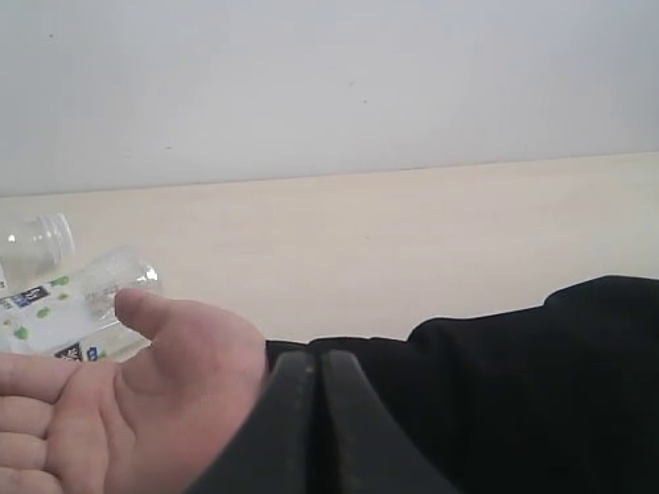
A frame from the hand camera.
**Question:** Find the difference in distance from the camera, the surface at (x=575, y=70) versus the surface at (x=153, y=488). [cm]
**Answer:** About 39.6 centimetres

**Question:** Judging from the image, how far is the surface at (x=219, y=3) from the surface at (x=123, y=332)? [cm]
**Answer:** About 27.6 centimetres

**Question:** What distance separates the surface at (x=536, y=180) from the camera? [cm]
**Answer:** About 61.9 centimetres

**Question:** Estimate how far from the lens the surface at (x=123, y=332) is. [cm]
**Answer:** About 42.0 centimetres

